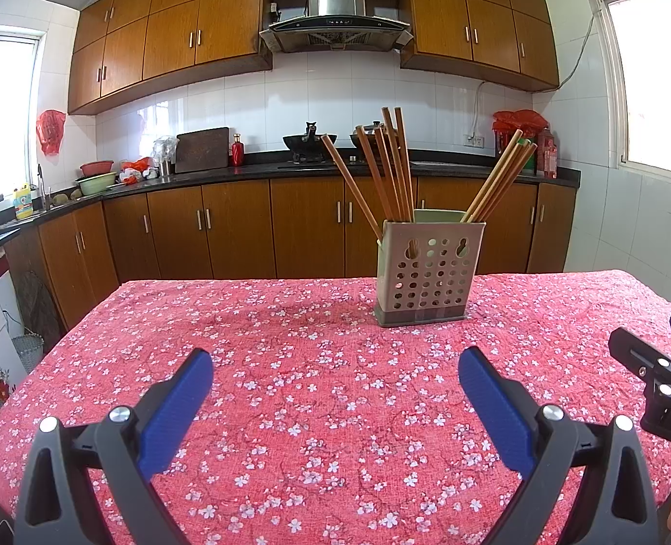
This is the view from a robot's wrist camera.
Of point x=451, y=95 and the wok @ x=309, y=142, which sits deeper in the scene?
Point x=451, y=95.
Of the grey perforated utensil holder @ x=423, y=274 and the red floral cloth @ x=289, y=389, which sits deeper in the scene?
The grey perforated utensil holder.
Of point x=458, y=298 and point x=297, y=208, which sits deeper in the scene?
Point x=297, y=208.
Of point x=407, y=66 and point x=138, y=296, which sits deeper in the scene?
Point x=407, y=66.
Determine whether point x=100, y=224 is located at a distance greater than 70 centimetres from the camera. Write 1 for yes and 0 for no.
1
